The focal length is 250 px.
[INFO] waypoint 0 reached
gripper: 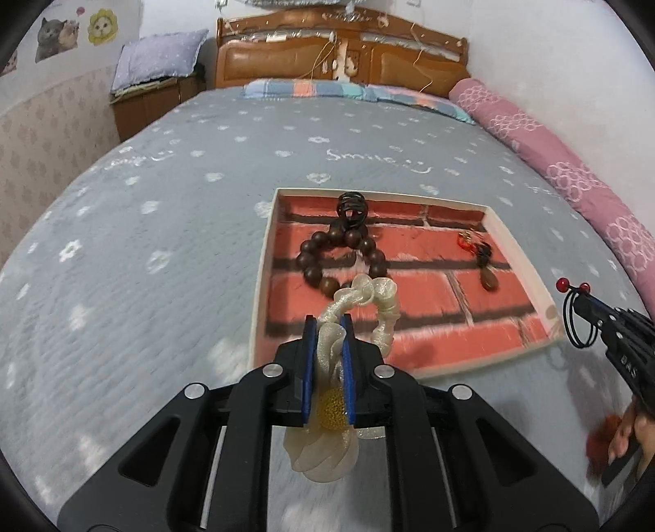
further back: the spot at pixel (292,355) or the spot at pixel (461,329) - The spot at pixel (461,329)
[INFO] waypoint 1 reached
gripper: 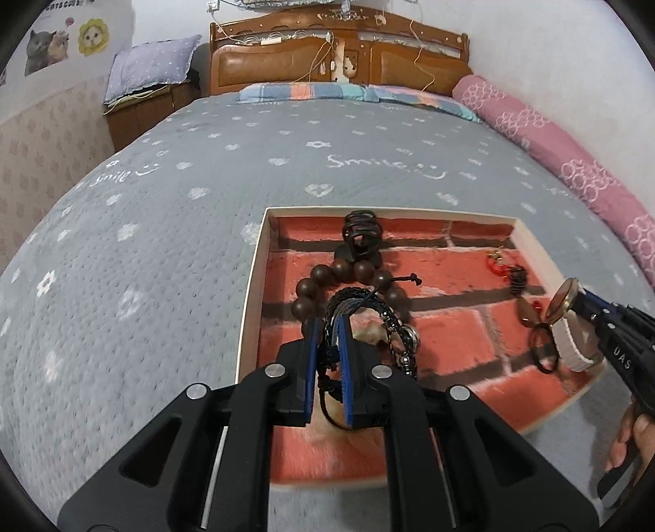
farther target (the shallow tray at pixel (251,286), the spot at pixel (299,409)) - The shallow tray at pixel (251,286)
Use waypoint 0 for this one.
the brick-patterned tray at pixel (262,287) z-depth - 0.21m
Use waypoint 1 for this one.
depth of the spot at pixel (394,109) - 0.95m
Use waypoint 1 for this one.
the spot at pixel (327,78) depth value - 1.26m
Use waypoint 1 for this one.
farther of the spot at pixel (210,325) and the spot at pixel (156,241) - The spot at pixel (156,241)
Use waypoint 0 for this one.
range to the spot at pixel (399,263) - 0.28m
